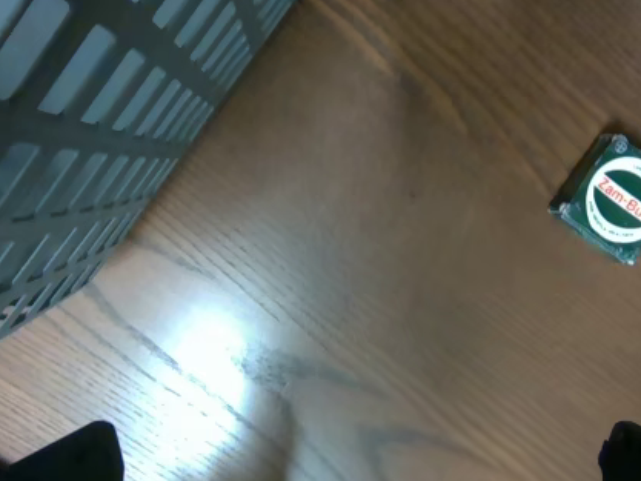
Operator: Tool tip moves 0.04 m along its heading. Still short of the grey basket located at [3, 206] afterwards?
Options: Yes | No
Robot: Yes
Operator: Can you confirm the grey basket lies to the right of the end effector?
Options: Yes | No
Robot: No
